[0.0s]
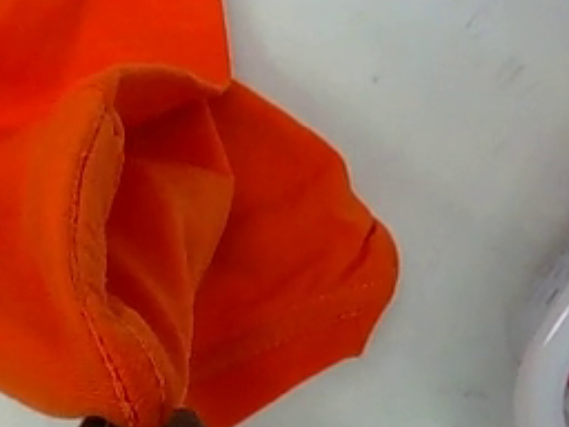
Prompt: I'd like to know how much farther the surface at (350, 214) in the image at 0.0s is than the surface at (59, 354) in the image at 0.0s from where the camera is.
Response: 7.4 inches behind.

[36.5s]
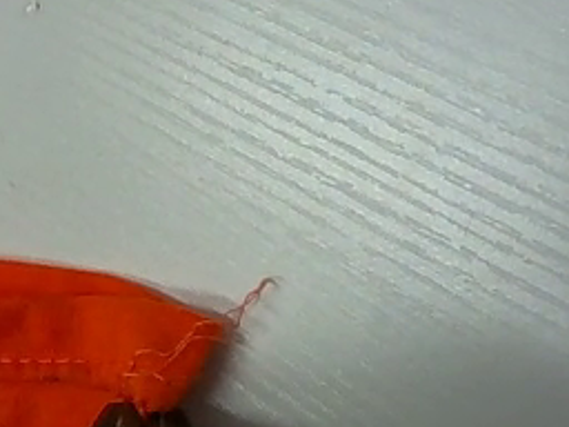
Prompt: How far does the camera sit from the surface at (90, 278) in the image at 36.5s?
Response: It's about 5.9 inches away.

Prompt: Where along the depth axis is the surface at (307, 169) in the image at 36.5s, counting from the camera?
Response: Depth: 5.4 inches.

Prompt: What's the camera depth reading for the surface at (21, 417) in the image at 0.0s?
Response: It's roughly 12.9 inches from the lens.

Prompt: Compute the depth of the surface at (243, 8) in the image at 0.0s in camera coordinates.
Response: It's about 13.2 inches away.

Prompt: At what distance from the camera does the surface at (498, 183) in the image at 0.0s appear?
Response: It's roughly 14.1 inches from the lens.

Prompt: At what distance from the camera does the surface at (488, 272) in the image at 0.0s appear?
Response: It's 14.2 inches away.

